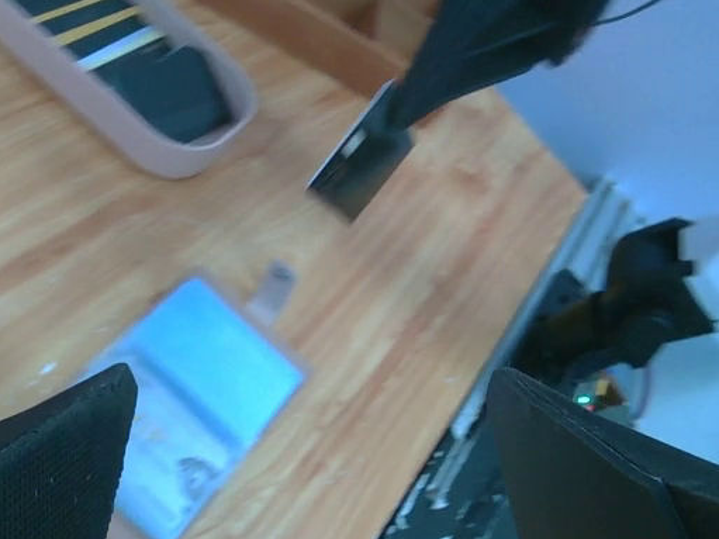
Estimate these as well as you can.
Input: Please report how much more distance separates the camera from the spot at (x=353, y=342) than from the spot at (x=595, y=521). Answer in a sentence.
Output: I'd say 35.0 cm.
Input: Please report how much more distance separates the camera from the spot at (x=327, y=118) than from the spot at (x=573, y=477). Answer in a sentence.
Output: I'd say 43.8 cm.
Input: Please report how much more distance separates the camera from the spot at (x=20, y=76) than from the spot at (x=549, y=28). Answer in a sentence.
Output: I'd say 10.9 cm.
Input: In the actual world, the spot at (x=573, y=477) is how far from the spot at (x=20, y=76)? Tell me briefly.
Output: About 41.7 cm.
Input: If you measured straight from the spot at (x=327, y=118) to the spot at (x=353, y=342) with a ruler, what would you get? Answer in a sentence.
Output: The distance is about 21.0 cm.
